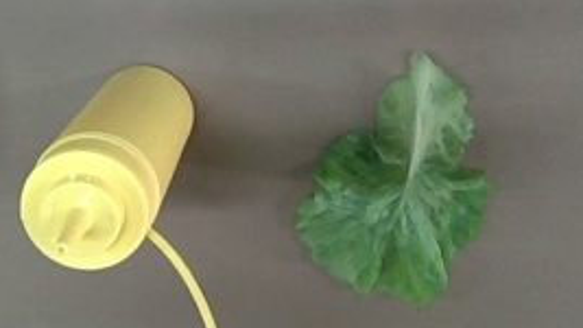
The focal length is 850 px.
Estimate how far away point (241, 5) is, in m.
0.539
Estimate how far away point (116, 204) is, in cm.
39.1
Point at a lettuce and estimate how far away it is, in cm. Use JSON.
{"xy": [398, 193], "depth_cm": 54.6}
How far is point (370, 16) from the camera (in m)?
0.536
